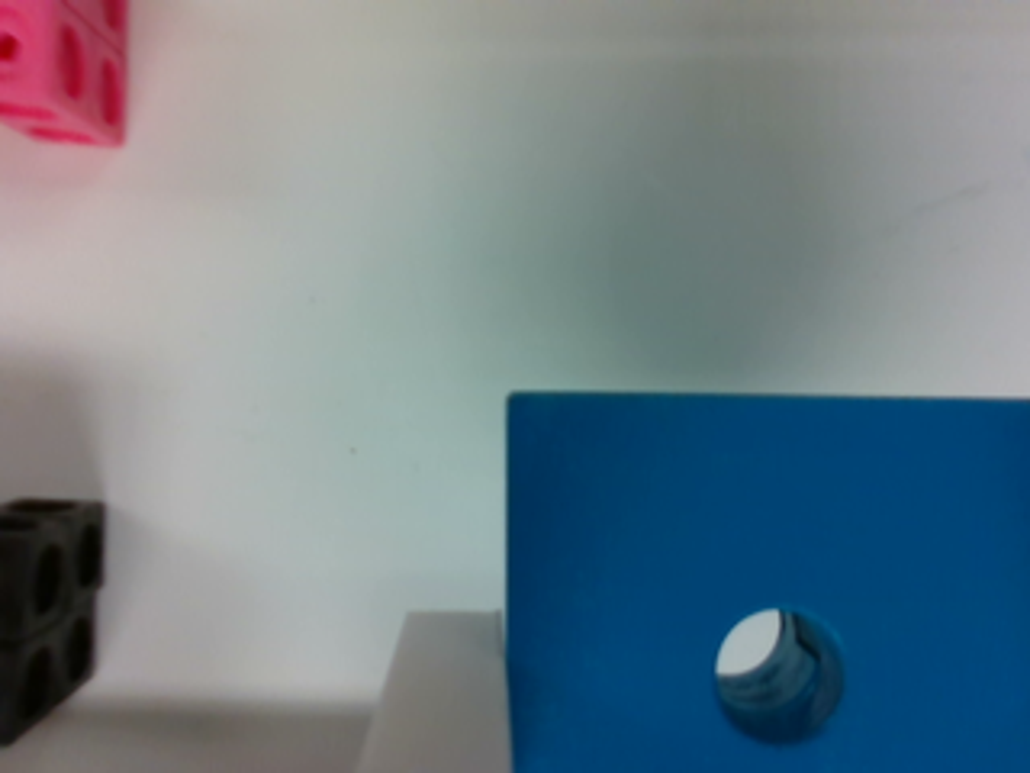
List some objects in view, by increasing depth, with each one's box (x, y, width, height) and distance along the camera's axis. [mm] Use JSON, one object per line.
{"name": "black plastic cube", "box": [0, 509, 71, 132], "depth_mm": 180}
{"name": "black plastic cube", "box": [0, 602, 97, 145], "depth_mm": 184}
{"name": "pink plastic cube", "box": [0, 0, 129, 145], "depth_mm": 186}

